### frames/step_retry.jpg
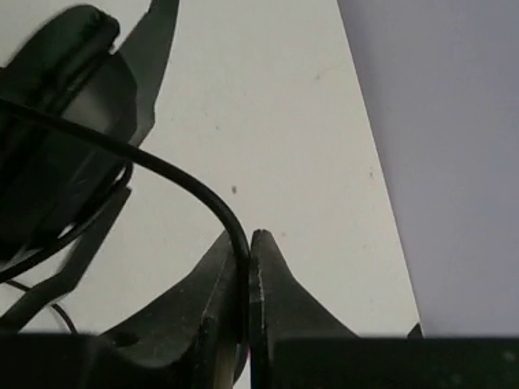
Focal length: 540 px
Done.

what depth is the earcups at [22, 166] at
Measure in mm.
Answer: ~158 millimeters.
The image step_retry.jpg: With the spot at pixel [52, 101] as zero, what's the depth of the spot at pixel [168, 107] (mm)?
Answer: ~268 millimeters.
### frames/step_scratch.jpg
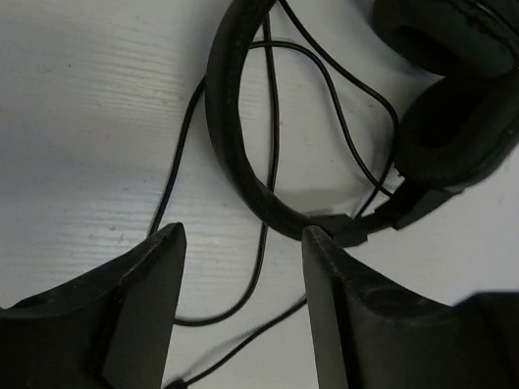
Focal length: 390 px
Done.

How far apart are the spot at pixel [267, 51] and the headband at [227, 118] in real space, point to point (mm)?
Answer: ~55 millimeters.
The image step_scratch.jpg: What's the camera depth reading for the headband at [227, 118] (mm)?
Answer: ~184 millimeters.
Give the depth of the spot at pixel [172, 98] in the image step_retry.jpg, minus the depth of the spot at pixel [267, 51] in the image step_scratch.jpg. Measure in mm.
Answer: 212 millimeters.
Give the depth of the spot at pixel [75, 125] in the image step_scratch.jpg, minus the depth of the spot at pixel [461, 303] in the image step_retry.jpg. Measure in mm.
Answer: -449 millimeters.
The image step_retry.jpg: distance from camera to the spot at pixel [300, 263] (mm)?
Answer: ~522 millimeters.
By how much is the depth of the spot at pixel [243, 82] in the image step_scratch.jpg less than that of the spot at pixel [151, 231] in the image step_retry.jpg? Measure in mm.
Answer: 196 millimeters.
